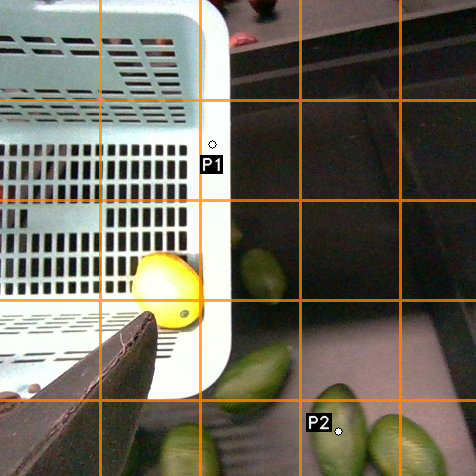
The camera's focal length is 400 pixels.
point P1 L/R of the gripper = left
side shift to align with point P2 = right 4cm
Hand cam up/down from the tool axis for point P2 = down
